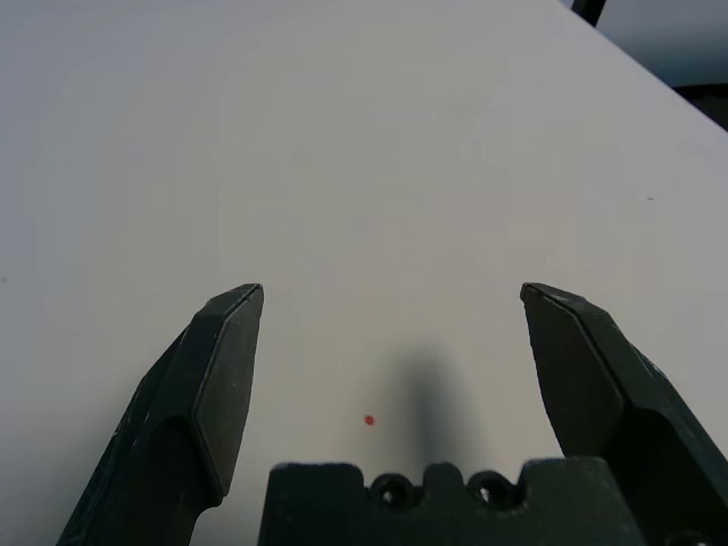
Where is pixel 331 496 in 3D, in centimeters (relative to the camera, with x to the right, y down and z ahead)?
(-0.3, 2.9, 5.9)

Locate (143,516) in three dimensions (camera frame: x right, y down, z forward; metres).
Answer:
(-0.033, 0.038, 0.069)

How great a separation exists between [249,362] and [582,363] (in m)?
0.078

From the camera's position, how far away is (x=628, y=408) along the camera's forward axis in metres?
0.077

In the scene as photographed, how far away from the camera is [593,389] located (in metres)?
0.088

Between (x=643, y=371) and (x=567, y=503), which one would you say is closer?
(x=567, y=503)

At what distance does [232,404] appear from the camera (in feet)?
0.327

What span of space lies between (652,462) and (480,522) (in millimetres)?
40

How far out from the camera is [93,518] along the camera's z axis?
0.063 m

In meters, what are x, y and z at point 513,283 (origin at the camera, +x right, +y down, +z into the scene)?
(0.067, 0.005, 0.193)

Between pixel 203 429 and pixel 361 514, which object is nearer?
pixel 361 514

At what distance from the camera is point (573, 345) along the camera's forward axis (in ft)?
0.319

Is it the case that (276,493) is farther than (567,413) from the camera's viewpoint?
No

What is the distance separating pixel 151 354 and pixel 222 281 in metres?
0.040

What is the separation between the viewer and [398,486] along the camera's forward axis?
6.2 centimetres

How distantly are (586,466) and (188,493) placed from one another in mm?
69

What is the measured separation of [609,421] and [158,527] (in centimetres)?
8.1

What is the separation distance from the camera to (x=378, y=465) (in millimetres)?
144

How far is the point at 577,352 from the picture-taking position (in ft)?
0.312

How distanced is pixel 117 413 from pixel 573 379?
141 millimetres

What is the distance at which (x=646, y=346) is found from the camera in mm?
174
